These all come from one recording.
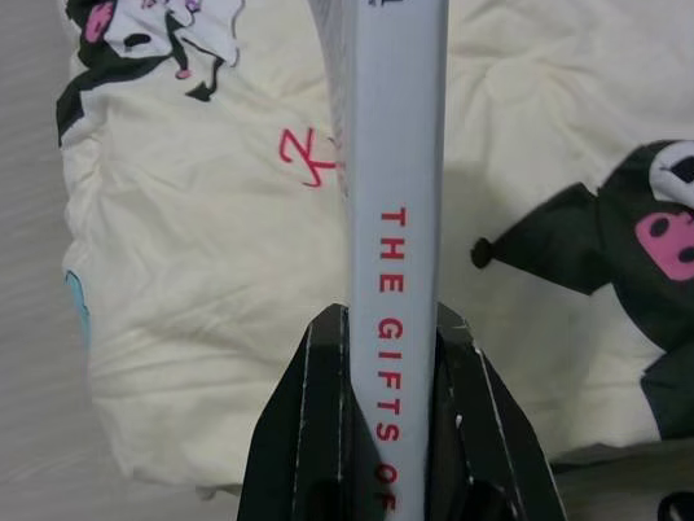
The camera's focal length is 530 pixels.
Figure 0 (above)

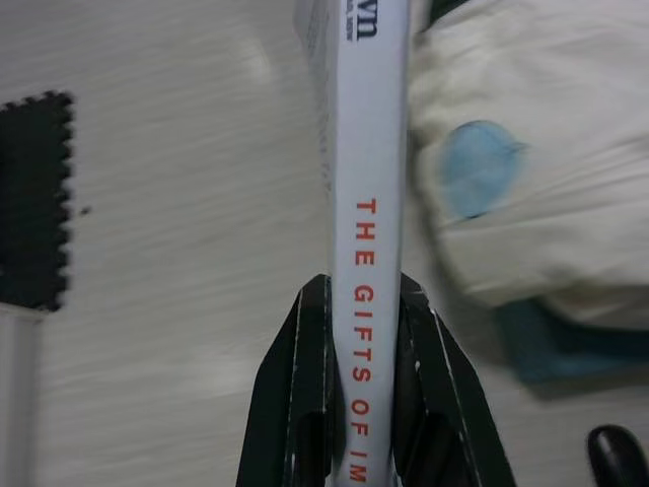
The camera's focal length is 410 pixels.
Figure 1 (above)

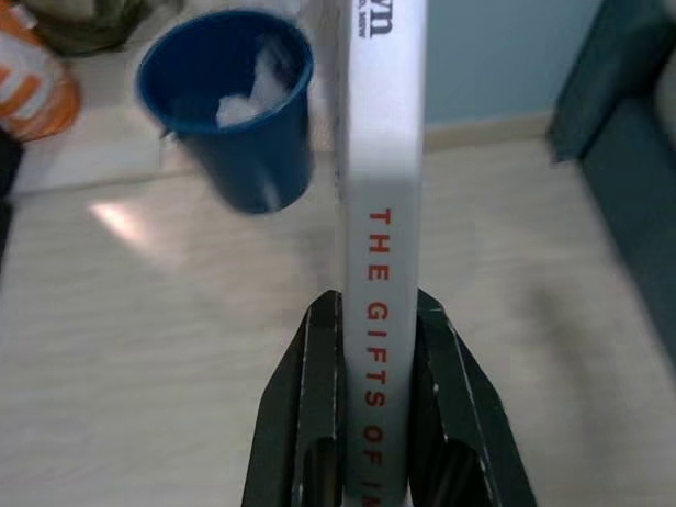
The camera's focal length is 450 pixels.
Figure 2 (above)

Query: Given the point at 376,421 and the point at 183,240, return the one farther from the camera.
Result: The point at 183,240
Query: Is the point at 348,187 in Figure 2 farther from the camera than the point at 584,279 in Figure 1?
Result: No
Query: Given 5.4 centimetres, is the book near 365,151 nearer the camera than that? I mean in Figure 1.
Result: No
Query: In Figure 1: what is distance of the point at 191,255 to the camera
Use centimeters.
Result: Around 84.7 centimetres
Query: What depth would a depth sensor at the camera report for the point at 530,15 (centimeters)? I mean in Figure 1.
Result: Around 36.3 centimetres
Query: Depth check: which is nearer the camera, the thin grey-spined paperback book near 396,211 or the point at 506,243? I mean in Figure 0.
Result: The thin grey-spined paperback book near 396,211
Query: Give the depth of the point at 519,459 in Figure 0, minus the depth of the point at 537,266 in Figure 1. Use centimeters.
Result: -26.2 centimetres
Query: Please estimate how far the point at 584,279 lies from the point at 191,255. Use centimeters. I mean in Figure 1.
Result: Around 71.9 centimetres
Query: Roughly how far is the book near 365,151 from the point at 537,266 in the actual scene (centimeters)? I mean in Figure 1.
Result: Around 30.3 centimetres
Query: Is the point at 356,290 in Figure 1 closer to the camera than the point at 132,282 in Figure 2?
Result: Yes
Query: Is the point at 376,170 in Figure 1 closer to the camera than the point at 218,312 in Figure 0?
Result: Yes
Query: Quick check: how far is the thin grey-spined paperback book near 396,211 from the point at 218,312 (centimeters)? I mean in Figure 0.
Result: Around 24.9 centimetres
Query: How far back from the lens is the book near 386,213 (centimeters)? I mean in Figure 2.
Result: Around 6.7 centimetres
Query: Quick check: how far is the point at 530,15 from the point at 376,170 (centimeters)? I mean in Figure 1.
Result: Around 38.2 centimetres
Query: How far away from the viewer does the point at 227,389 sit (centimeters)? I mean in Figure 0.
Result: Around 30.0 centimetres
